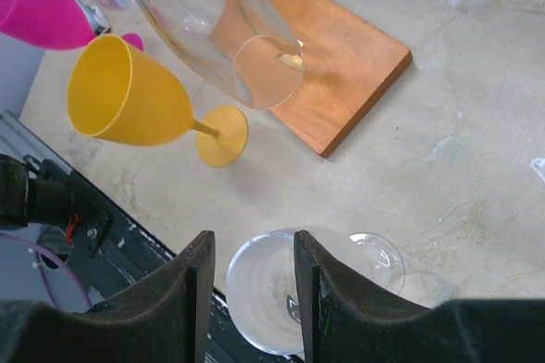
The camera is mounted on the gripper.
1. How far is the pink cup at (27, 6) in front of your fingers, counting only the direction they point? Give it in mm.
316 mm along the approach axis.
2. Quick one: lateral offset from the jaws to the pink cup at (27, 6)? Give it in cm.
24.4 cm to the left.
